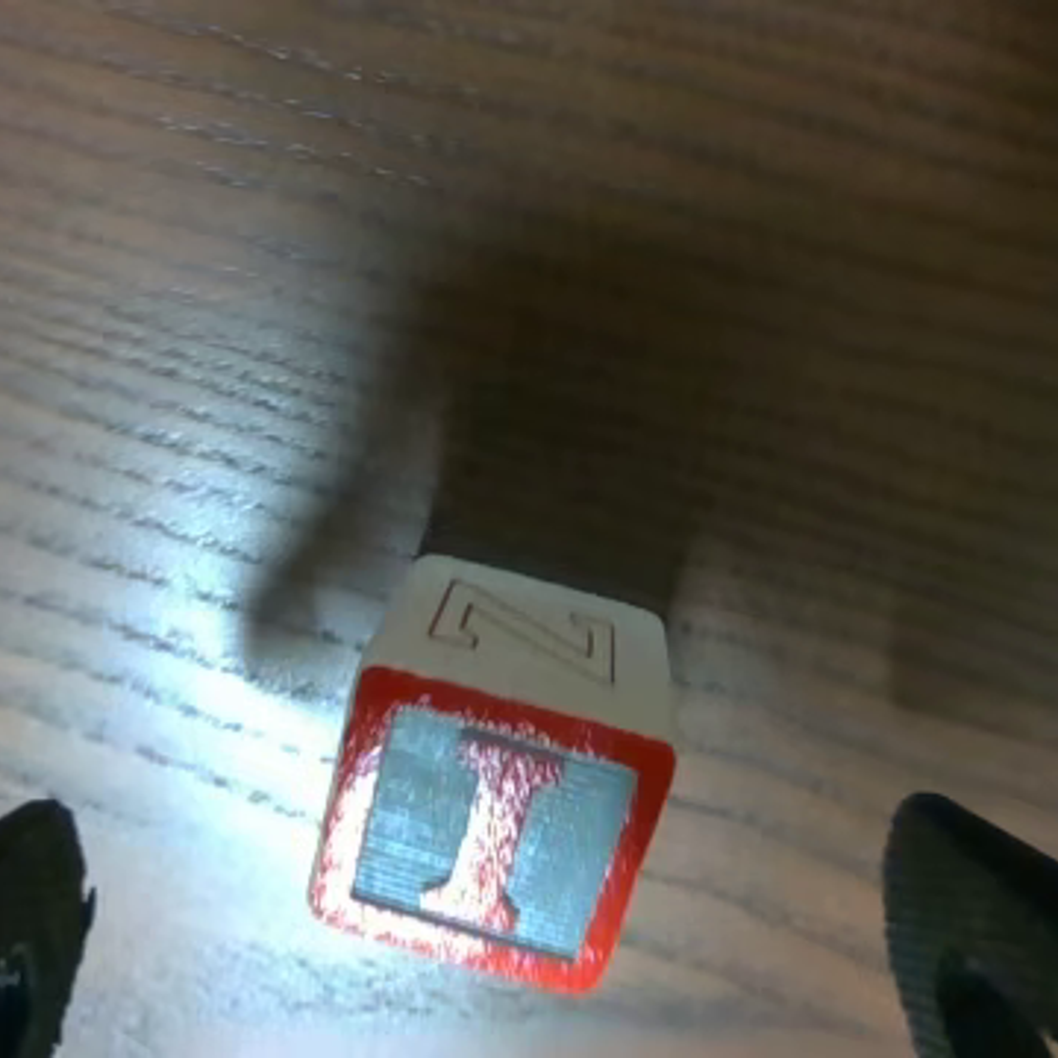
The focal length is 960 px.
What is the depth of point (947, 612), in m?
0.108
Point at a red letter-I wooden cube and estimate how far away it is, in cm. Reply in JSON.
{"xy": [509, 753], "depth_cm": 8.5}
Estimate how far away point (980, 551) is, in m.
0.105
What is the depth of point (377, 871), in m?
0.090
